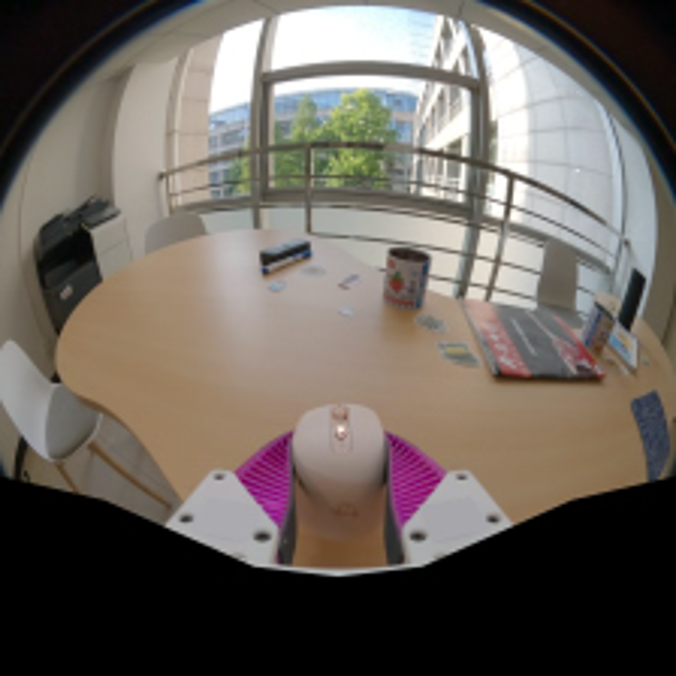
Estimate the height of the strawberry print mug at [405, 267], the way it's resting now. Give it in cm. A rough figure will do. 8cm
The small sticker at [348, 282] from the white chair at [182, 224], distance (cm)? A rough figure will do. 114cm
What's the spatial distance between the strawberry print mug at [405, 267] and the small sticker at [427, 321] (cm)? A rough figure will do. 9cm
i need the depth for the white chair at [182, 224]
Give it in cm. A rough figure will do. 111cm
